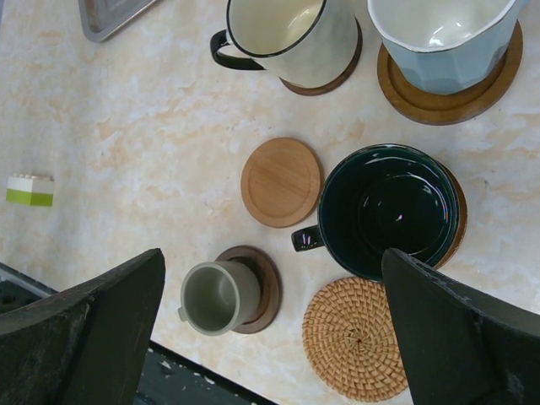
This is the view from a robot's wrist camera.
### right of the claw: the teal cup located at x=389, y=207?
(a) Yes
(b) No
(a)

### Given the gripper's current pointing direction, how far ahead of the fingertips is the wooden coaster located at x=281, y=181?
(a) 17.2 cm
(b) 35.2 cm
(a)

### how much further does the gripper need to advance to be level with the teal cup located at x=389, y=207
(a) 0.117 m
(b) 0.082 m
(a)

